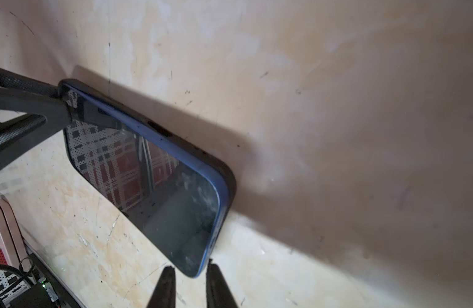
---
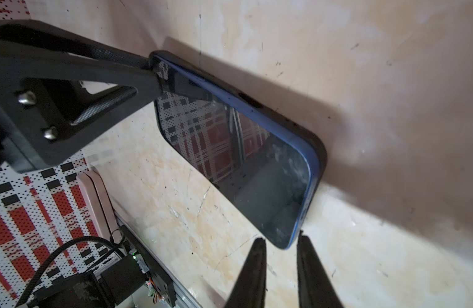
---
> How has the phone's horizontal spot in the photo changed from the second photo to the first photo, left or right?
left
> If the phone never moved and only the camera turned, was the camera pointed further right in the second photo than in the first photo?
no
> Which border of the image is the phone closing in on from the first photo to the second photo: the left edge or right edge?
right edge
